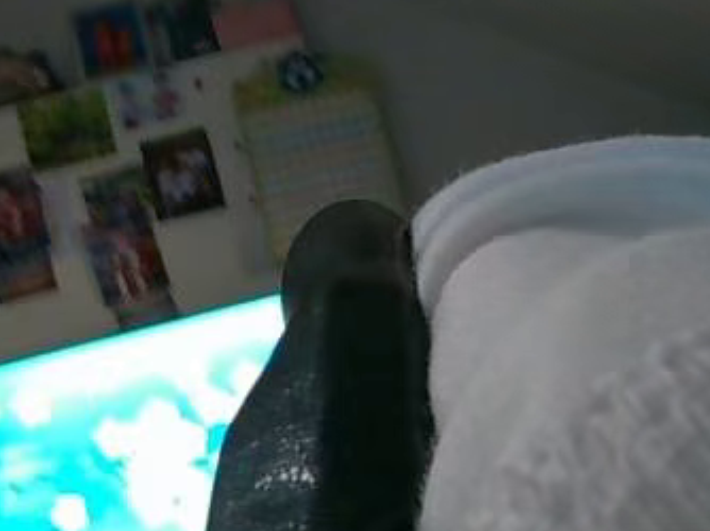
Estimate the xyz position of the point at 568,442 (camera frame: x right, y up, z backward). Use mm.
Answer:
(16, -13, -66)

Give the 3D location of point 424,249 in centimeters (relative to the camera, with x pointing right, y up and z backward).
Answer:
(0.6, 0.2, -7.7)

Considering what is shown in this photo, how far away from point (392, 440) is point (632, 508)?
18 mm

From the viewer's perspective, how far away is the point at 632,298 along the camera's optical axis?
0.072 metres

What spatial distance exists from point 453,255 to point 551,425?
0.66 inches

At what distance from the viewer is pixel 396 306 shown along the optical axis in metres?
0.072

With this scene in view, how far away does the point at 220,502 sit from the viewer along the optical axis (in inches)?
2.71

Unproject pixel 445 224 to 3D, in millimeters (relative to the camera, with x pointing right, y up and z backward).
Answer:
(8, 4, -77)

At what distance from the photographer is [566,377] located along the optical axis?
0.070 meters

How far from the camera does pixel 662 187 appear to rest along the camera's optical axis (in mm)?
73

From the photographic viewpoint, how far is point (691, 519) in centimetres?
5.9

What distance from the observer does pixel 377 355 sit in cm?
6.8

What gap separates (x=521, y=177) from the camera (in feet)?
0.248

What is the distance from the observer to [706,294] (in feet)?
0.229
